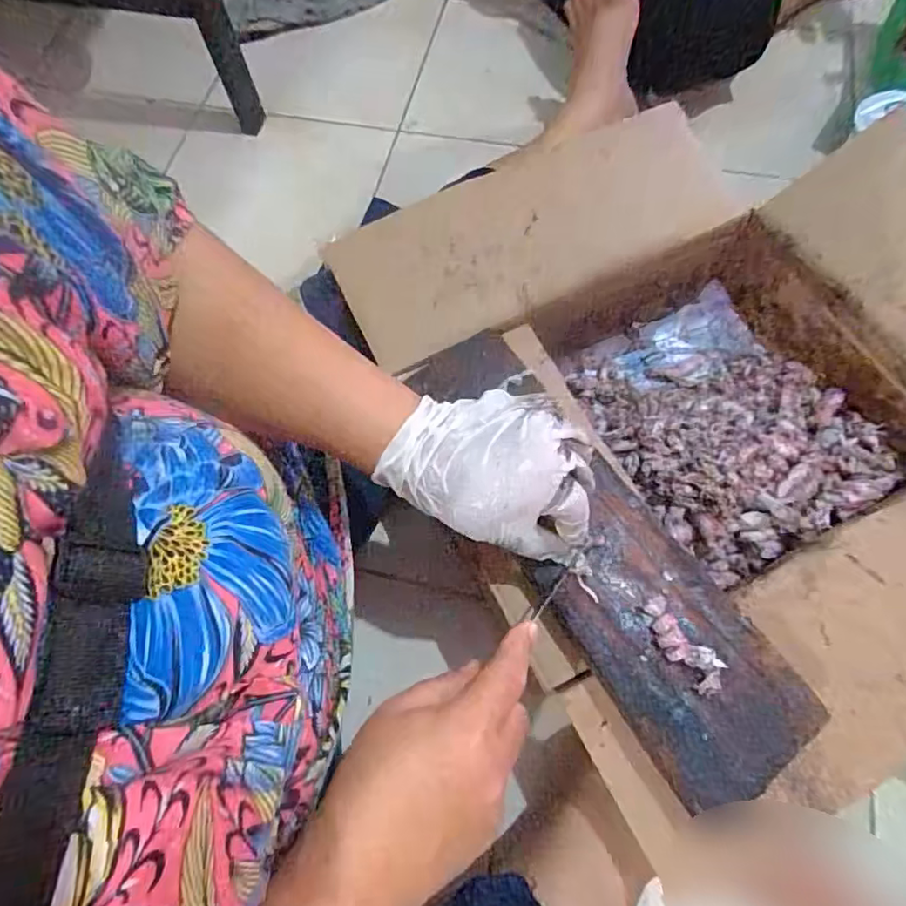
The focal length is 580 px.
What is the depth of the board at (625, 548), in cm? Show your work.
Edges: (447, 349), (772, 781)
Real size ≈ 37.1 cm
Size in pixels = √((772 − 447)² + (781 − 349)²) = 541 px
Distance = focal length × real size ÷ size in pixels = 580 × 37.1 ÷ 541 = 39.8 cm
